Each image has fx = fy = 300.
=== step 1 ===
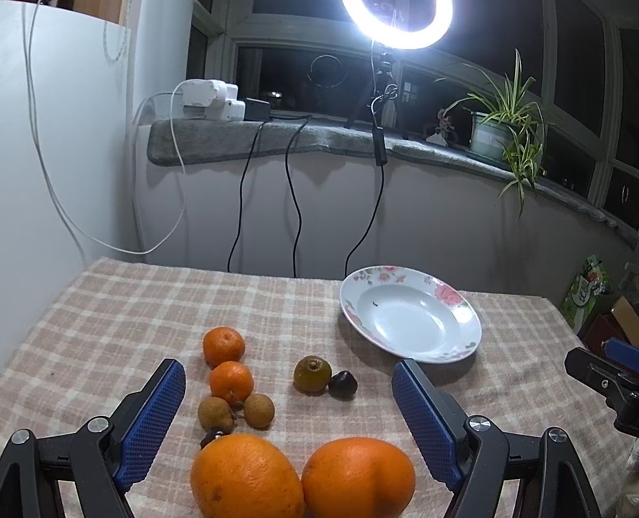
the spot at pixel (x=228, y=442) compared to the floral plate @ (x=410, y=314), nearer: The spot at pixel (x=228, y=442).
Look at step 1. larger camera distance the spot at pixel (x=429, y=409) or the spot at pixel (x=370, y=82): The spot at pixel (x=370, y=82).
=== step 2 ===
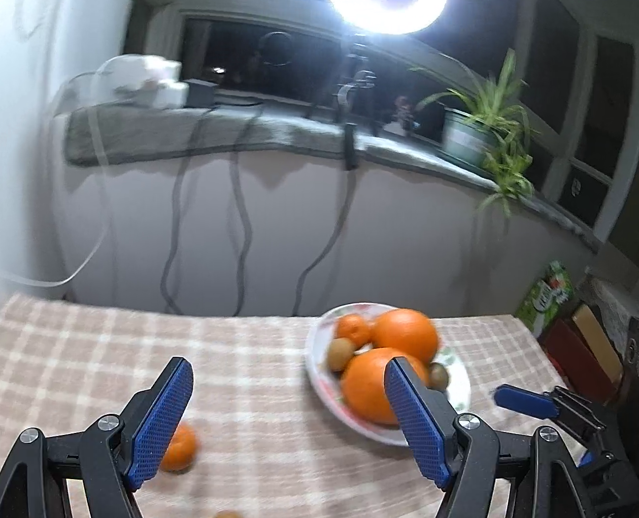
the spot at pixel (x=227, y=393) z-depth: 23.7 centimetres.
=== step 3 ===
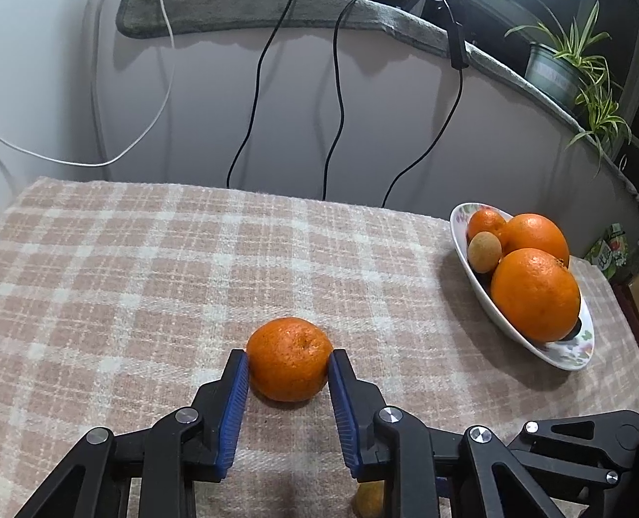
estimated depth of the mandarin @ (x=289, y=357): 11.3 centimetres.
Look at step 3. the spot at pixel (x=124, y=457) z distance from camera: 5.5 centimetres.
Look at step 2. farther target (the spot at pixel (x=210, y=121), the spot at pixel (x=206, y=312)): The spot at pixel (x=206, y=312).
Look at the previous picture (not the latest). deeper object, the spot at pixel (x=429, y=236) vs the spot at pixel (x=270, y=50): The spot at pixel (x=270, y=50).
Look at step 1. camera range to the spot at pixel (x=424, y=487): 17.4 centimetres.
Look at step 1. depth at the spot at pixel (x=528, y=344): 35.3 centimetres.
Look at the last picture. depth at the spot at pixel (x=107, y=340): 12.0 centimetres.
